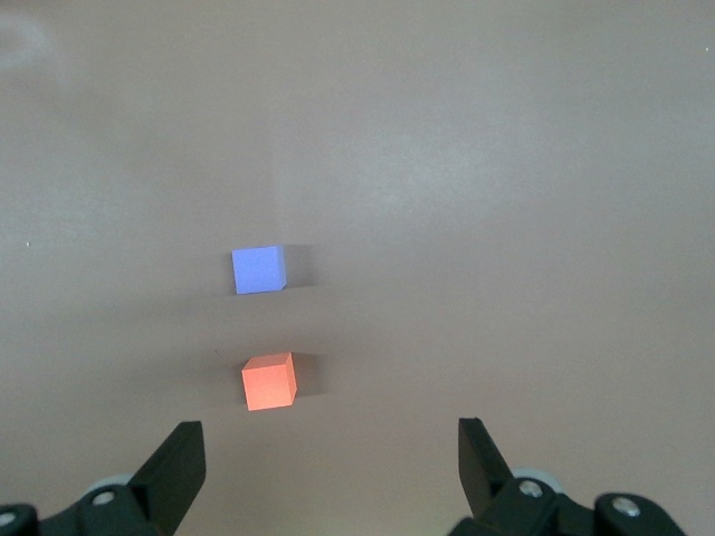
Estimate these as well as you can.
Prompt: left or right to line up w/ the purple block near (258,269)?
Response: Left, as far as I can tell.

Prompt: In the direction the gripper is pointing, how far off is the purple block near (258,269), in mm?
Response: 418 mm in the pointing direction.

